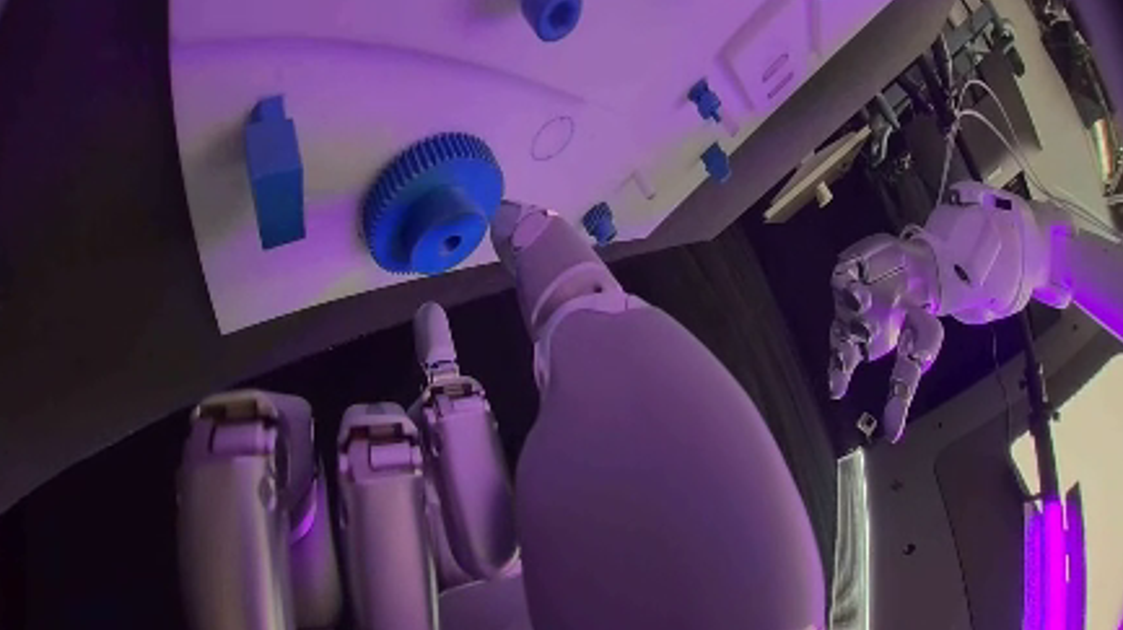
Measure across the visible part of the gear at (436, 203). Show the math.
Physical size: about 5.5 cm
Endpoints: (369, 248), (497, 163)
Size in the image = sqrt((497 - 369)^2 + (248 - 163)^2) = 154 px
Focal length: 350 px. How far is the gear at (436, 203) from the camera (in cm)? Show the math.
Distance = focal length * physical size / size in the image = 350 * 5.5 / 154 = 12.5 cm
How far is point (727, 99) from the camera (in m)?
0.191
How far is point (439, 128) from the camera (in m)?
0.107
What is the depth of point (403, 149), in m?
0.106
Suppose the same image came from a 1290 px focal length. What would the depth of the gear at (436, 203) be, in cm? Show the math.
Distance = focal length * physical size / size in the image = 1290 * 5.5 / 154 = 46.1 cm
